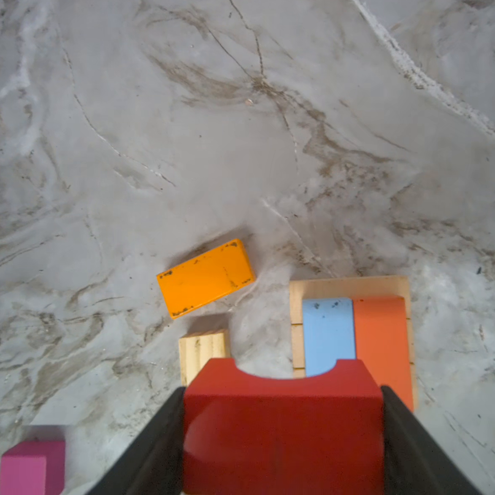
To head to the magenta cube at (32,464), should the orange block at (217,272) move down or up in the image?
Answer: Down.
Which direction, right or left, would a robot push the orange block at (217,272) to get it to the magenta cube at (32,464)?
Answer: Left.
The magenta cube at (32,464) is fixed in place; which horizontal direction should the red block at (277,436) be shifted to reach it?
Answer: Left.
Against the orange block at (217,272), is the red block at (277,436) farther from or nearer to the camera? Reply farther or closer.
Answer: Closer.
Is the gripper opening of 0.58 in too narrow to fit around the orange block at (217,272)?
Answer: Yes.
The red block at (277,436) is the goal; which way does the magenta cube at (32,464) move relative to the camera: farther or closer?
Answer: Closer.
